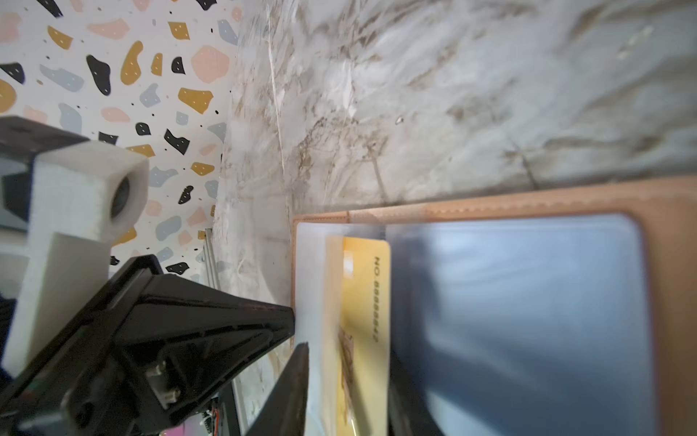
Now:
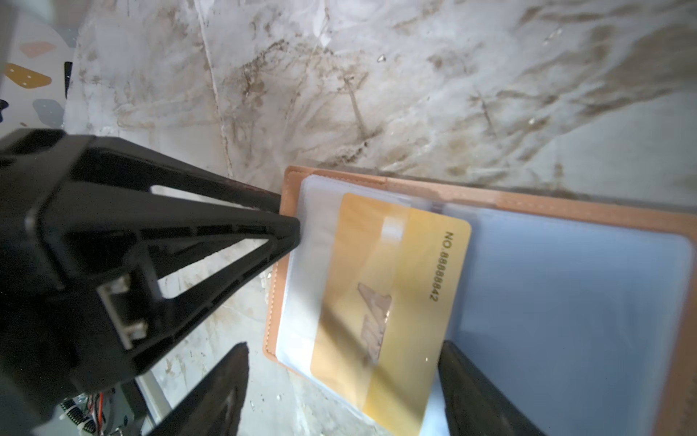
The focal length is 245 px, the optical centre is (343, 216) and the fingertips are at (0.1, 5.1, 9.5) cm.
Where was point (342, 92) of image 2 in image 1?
[366, 160]
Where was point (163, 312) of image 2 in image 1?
[192, 383]
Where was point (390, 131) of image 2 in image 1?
[411, 200]
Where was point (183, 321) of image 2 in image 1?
[204, 390]
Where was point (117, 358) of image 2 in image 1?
[160, 414]
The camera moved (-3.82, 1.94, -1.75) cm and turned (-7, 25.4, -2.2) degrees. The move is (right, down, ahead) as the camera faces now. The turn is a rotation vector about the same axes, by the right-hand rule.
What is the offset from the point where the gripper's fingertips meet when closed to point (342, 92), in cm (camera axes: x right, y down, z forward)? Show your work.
In image 1: (366, 160)
Lens distortion: small
With the camera's turn undone = (366, 160) rotated by (7, -25.4, 2.2) degrees = (255, 121)
Shift in x = 255 - 342 = -87 px
Pixels from centre = 255 - 343 = -88 px
Depth = (focal length * move right - pixels from centre * move ahead) / shift = (245 * (-3.82) - (-88) * (-1.75)) / (-87) = (-935.9 - 154) / (-87) = -1089.9 / (-87) = 12.5 cm
Right of the camera: about 0.0 cm
Down from the camera: about -5.9 cm
From the fingertips = (right, down, depth) - fingertips = (0.0, -5.9, 12.5) - (0.1, 5.1, 9.5) = (-0.1, -11.0, 3.0) cm
Would closing now pinch that exact spot? no
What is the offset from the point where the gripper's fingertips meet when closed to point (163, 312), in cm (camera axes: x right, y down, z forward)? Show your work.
In image 1: (192, 383)
Lens distortion: small
With the camera's turn undone = (192, 383) rotated by (7, -25.4, 2.2) degrees = (-13, 405)
Shift in x = -13 - 163 = -176 px
Pixels from centre = -13 - 343 = -356 px
Depth = (focal length * move right - pixels from centre * move ahead) / shift = (245 * (-3.82) - (-356) * (-1.75)) / (-176) = (-935.9 - 623) / (-176) = -1558.9 / (-176) = 8.9 cm
Right of the camera: about -6.5 cm
Down from the camera: about 3.2 cm
From the fingertips = (right, down, depth) - fingertips = (-6.5, 3.2, 8.9) - (0.1, 5.1, 9.5) = (-6.6, -1.9, -0.6) cm
Would closing now pinch that exact spot? no
